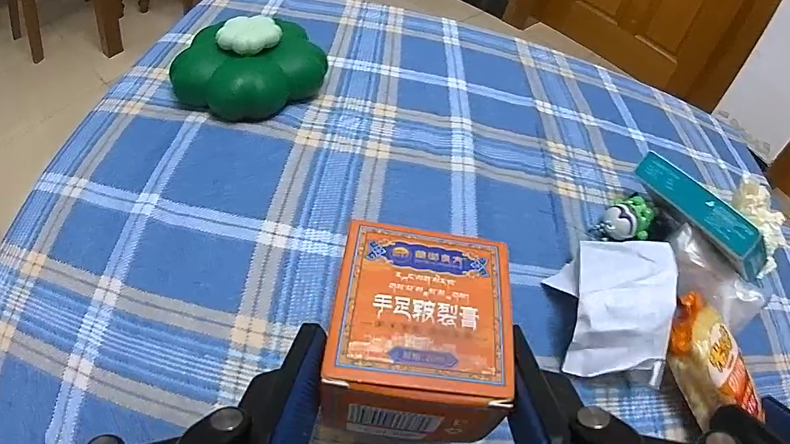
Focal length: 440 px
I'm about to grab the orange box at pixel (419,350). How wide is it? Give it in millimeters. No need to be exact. about 44 mm
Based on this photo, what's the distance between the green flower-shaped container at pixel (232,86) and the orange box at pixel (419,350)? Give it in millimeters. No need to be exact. about 183 mm
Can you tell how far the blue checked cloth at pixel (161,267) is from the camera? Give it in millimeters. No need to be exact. about 165 mm
